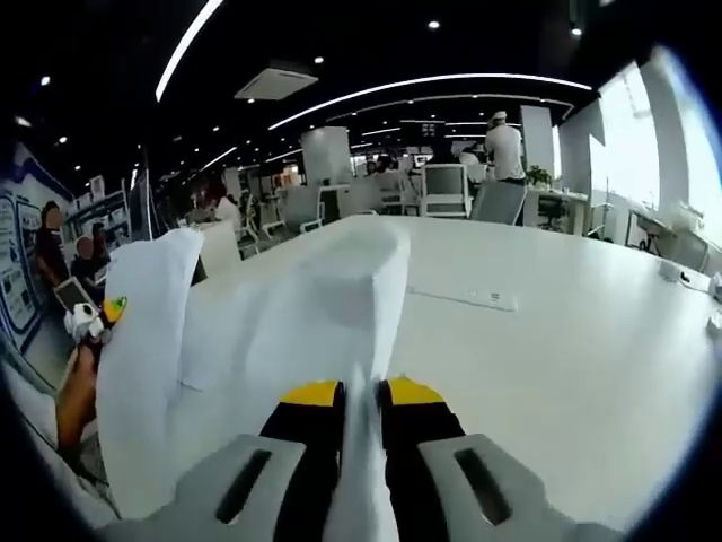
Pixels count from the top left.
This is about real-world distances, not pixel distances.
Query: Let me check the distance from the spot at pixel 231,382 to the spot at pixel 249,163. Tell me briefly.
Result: Best guess: 6.4m.
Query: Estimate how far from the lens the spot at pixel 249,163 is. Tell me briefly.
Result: 5.2m from the camera.
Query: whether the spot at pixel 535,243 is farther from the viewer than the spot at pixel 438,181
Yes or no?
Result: No.
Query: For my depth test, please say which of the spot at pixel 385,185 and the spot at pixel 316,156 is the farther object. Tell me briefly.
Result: The spot at pixel 316,156 is the more distant one.
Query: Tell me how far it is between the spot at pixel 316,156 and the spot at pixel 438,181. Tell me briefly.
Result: They're about 5.3m apart.
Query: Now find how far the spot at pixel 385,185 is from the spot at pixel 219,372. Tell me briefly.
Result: Roughly 3.6m in a straight line.
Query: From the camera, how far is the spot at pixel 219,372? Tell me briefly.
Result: About 0.3m from the camera.
